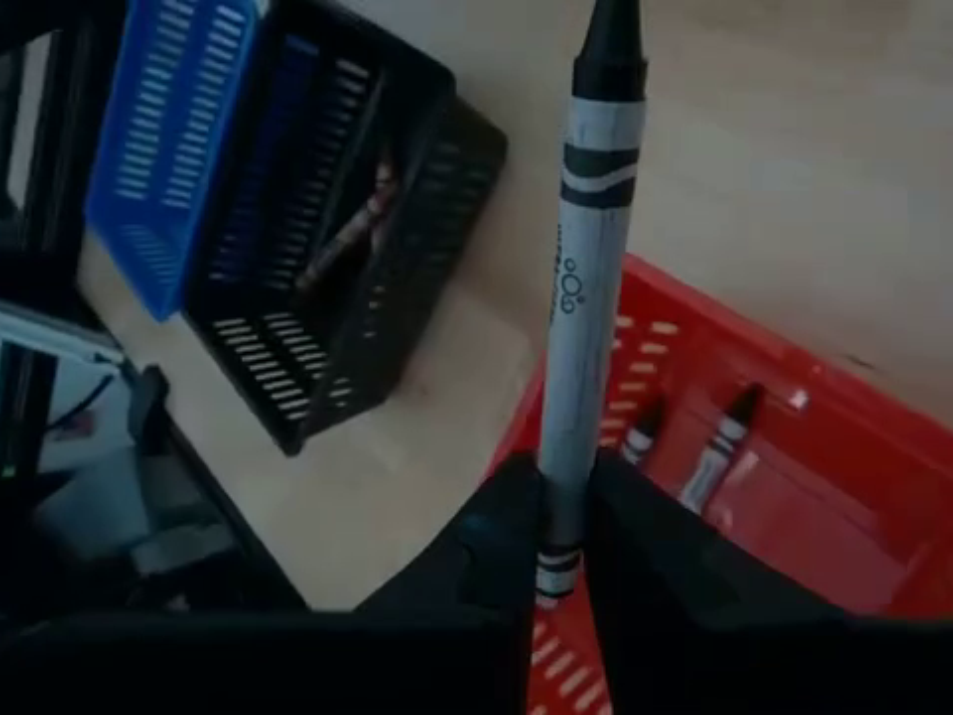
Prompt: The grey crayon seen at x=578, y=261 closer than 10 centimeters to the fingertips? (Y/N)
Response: Y.

